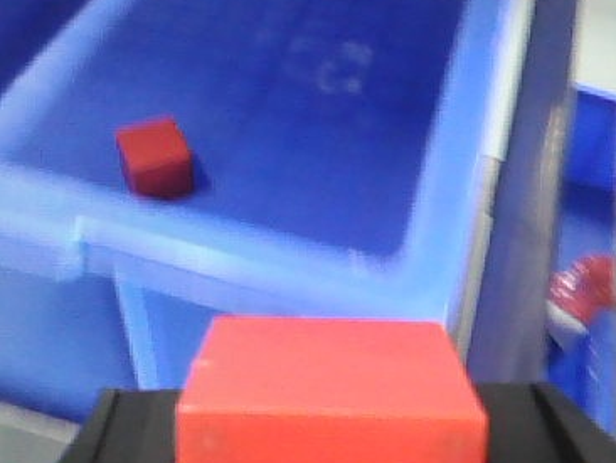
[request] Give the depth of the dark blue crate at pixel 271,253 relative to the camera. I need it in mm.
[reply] The depth is 265 mm.
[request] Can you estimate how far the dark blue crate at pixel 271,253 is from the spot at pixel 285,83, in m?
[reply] That's roughly 0.351 m.
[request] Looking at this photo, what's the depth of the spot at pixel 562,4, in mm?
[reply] I'd estimate 641 mm.
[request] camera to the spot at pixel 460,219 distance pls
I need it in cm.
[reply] 27.5 cm or so.
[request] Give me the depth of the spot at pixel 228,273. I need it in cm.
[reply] Approximately 26.4 cm.
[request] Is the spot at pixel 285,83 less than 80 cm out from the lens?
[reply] yes
